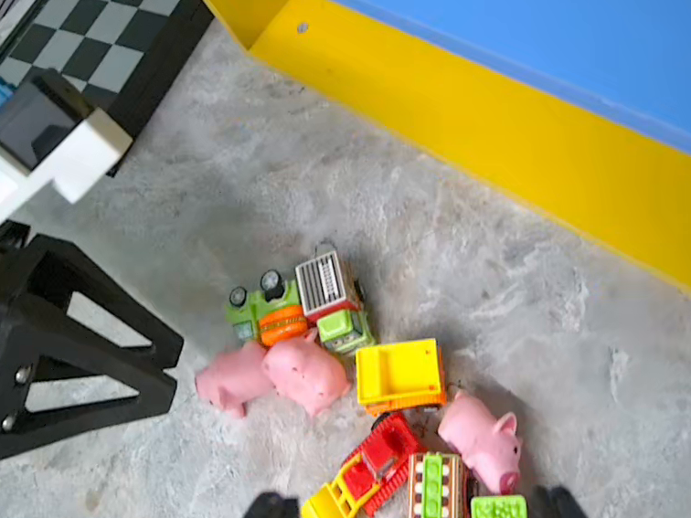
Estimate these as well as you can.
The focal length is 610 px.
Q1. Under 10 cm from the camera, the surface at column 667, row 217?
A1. no

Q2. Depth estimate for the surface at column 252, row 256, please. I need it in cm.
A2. 41.3 cm

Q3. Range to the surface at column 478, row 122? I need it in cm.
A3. 37.4 cm

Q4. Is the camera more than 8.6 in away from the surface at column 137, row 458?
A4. yes

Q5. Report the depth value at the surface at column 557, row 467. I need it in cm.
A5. 31.1 cm

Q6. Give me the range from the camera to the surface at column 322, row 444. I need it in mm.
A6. 359 mm

